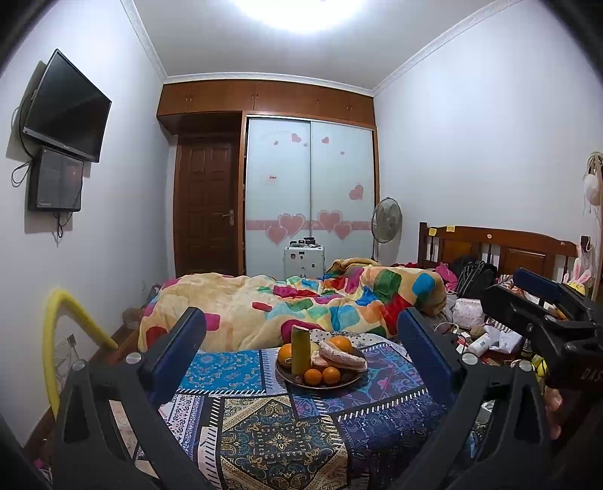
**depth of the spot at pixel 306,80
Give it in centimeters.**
About 221.5 centimeters.

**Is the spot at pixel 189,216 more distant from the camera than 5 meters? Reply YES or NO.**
NO

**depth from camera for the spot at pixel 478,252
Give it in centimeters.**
123.9 centimeters, roughly.

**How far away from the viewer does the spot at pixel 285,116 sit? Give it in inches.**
The camera is 88.3 inches from the spot at pixel 285,116.

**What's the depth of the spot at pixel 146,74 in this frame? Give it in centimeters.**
139.7 centimeters or so.

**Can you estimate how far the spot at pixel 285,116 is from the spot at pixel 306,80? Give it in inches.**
Around 22.2 inches.

